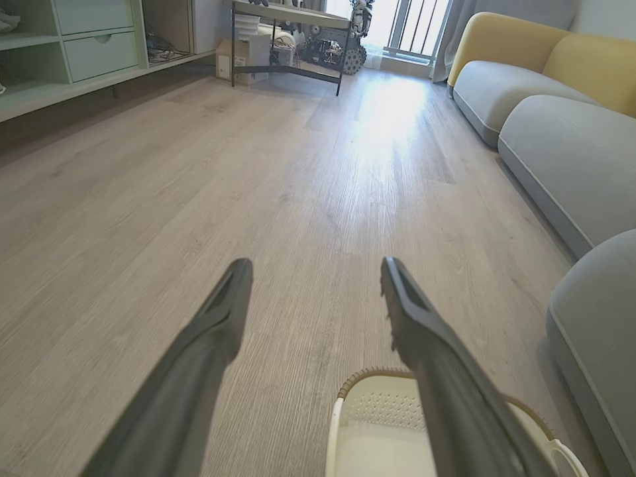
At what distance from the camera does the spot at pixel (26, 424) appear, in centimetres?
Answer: 47.5 cm
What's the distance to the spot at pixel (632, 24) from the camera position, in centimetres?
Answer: 189.1 cm
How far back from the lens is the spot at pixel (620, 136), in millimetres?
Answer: 977 mm
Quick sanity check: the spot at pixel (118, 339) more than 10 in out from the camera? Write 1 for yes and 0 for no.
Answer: 1
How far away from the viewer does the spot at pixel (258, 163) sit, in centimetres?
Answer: 125.5 cm
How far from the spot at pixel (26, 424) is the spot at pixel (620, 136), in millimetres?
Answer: 1617 mm
